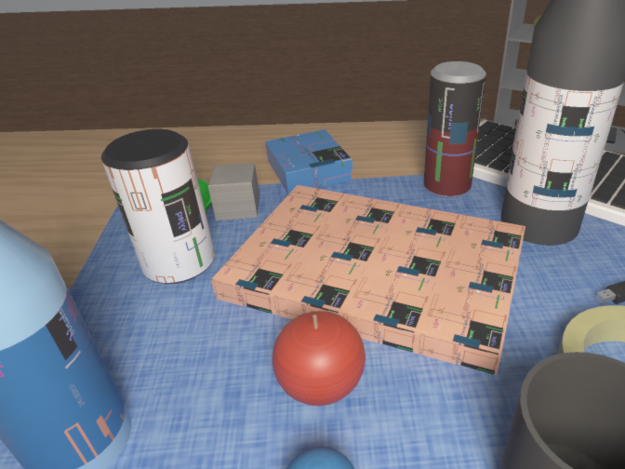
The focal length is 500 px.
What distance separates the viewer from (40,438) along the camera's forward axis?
0.28 m

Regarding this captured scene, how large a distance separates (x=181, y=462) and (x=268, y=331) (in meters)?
0.11

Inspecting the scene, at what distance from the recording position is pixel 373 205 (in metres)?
0.49

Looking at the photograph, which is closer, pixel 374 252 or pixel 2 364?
pixel 2 364

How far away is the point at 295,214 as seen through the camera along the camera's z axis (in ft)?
1.61

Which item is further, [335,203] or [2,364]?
[335,203]

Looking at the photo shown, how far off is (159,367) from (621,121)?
7.896 ft

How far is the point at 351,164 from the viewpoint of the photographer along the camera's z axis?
56.7 cm

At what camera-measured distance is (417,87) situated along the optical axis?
104.13 inches

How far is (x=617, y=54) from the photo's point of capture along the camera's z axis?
0.35m

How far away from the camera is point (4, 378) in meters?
0.25

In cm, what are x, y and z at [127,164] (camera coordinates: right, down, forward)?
(-13.7, -5.2, 38.4)

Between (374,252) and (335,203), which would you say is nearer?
(374,252)

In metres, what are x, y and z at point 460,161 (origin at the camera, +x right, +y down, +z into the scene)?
(0.153, -0.075, 0.504)

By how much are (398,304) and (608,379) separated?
159mm

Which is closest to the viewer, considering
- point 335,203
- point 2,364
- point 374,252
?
point 2,364

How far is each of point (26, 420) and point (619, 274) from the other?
0.45 meters

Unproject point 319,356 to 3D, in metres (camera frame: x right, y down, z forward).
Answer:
(0.005, 0.075, 0.307)

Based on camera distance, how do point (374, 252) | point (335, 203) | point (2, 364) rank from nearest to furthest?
point (2, 364) < point (374, 252) < point (335, 203)

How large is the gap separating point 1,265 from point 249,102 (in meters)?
2.47

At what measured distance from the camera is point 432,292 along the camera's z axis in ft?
1.27

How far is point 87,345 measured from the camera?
29.0 centimetres

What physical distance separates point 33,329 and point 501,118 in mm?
2292
